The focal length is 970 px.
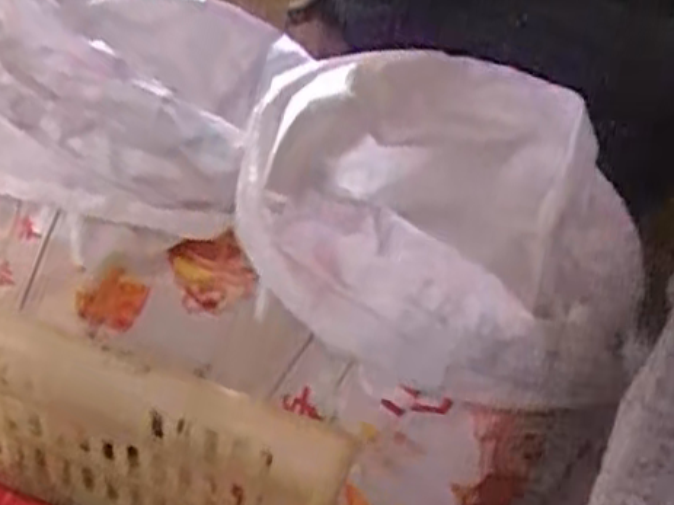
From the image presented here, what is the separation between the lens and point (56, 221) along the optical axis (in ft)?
3.031

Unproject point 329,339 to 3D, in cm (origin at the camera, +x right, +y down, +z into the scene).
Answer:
(-0.6, 7.5, 83.0)

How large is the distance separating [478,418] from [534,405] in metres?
0.057

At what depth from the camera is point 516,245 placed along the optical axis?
913 mm

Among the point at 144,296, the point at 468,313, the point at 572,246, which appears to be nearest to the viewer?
the point at 468,313

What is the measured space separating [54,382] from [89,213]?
156mm

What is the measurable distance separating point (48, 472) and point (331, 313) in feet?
1.170

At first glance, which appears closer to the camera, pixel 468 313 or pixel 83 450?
pixel 468 313

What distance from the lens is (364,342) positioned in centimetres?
83.1

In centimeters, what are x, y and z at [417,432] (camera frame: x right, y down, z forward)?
(7.2, 16.3, 87.0)

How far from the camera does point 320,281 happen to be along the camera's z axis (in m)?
0.810

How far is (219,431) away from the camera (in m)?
0.816

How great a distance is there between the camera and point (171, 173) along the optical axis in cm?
88.6

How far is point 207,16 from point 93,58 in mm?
147

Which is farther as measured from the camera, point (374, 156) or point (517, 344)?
point (374, 156)

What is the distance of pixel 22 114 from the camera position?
0.882 meters

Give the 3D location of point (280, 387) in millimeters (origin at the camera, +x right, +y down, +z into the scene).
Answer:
(-59, 142, 1016)

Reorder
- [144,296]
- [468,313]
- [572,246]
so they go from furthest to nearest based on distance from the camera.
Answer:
[144,296], [572,246], [468,313]

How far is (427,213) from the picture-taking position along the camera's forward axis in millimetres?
981

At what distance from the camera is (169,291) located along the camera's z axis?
3.449ft

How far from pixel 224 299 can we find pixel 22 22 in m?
0.346

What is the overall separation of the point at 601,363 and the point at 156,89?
0.461 metres

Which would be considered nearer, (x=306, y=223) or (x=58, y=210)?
(x=306, y=223)
